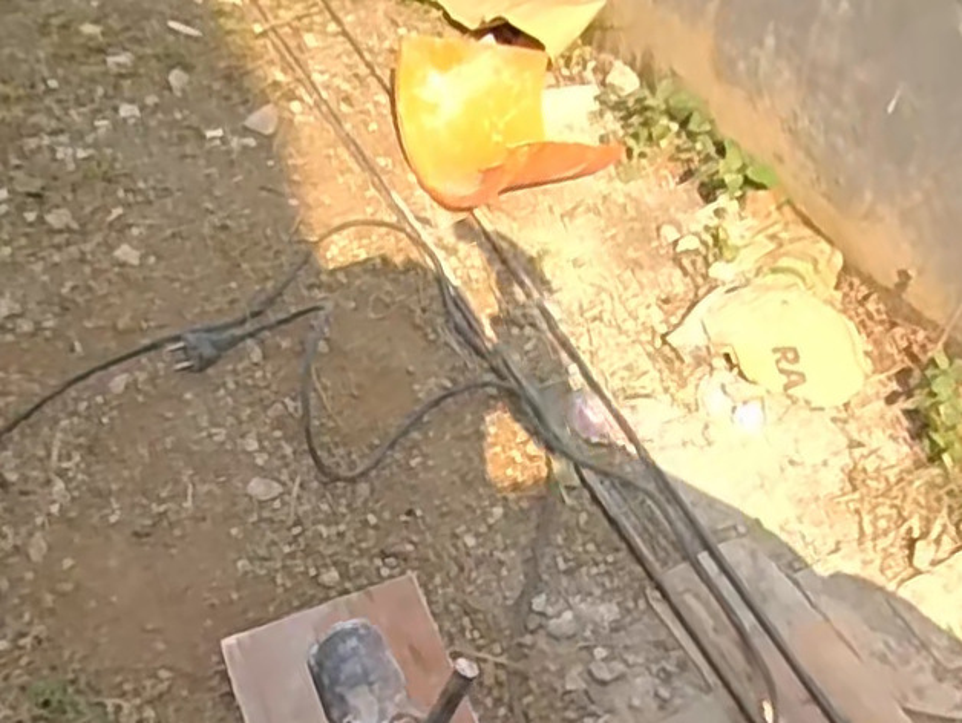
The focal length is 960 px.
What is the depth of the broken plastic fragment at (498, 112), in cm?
110.5
